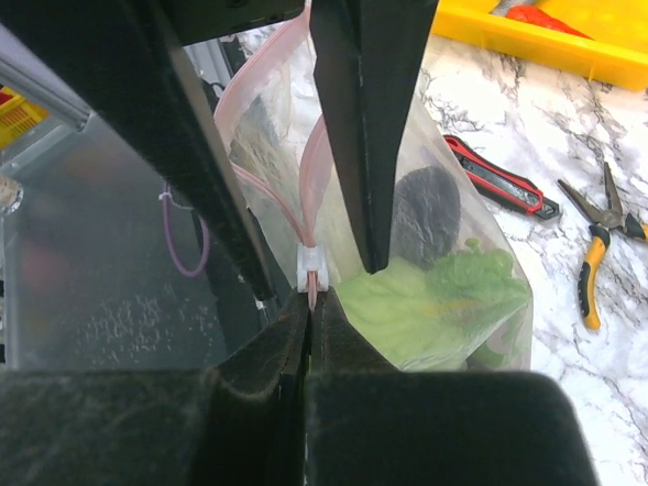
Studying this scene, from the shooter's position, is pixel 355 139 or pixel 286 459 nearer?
pixel 286 459

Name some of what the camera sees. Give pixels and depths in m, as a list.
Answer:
- slider [311,266]: 0.133 m

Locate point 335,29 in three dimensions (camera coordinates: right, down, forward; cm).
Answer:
(0.2, -4.5, 9.0)

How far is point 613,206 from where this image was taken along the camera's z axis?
39.3 cm

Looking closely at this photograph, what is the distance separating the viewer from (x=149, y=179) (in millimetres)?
669

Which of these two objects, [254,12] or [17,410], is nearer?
[17,410]

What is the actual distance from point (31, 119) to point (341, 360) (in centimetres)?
204.6

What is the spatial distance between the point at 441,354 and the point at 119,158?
0.663 meters

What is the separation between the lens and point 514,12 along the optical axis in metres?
0.464

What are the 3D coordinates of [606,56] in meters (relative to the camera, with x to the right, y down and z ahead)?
(0.264, -0.174, 0.390)

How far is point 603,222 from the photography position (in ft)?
1.285

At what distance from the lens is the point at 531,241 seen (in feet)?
1.391

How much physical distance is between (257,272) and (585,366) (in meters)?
0.374

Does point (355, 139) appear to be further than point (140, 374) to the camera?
Yes

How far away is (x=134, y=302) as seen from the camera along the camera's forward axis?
60.6 cm

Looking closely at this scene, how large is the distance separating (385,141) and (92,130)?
814 mm

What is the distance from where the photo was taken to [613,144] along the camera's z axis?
0.419 metres

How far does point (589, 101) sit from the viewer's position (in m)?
0.441
